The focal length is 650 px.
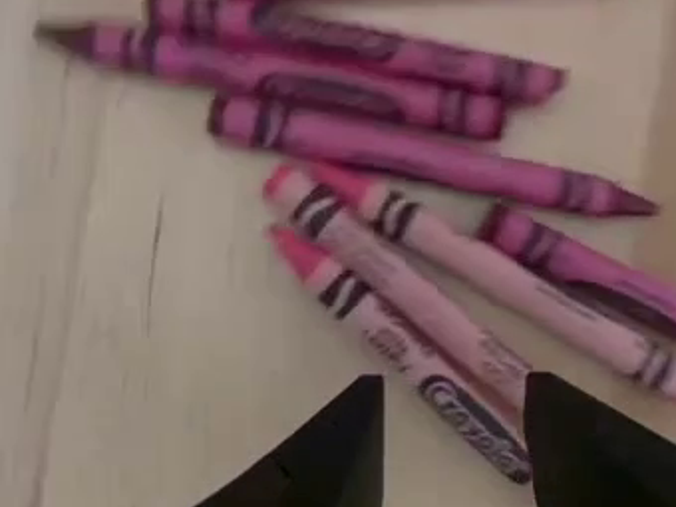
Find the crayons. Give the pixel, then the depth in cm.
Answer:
(446, 241), 12.8 cm

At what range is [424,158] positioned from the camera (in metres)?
0.126

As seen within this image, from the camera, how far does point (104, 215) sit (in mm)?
134

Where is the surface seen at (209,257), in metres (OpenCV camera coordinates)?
(-0.025, 0.001, 0.133)

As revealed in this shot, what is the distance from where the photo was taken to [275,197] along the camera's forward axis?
0.131 metres

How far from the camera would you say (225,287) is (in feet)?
0.434

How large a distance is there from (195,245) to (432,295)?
4.9 cm

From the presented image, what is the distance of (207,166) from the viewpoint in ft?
0.439

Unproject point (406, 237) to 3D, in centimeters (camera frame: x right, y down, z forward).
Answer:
(1.4, -0.3, 12.8)

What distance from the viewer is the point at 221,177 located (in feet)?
0.439

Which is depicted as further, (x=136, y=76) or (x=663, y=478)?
(x=136, y=76)

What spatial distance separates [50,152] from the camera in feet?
0.442

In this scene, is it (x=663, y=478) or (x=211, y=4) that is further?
(x=211, y=4)

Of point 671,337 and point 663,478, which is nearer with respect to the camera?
point 663,478

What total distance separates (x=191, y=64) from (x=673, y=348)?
114 millimetres

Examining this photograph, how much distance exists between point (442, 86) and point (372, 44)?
1.6 cm

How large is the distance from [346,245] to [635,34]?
3.03 inches

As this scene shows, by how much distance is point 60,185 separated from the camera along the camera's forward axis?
134mm
